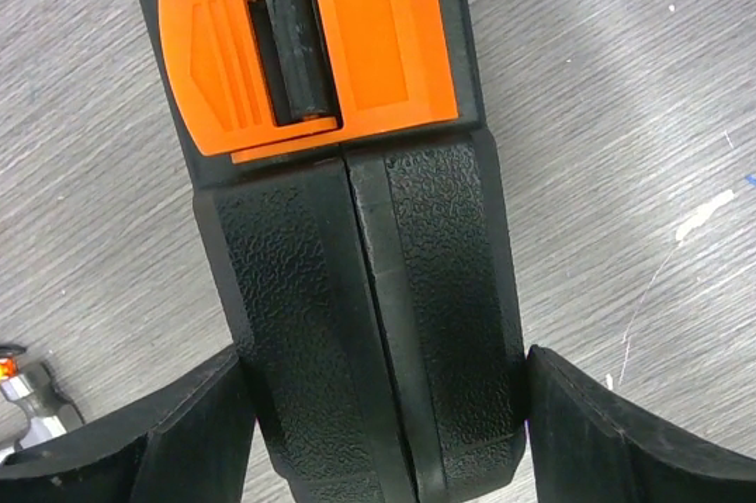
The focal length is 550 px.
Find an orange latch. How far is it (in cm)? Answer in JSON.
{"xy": [377, 0], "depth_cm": 10.0}
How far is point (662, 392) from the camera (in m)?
0.278
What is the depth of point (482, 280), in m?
0.120
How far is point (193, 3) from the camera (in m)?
0.099
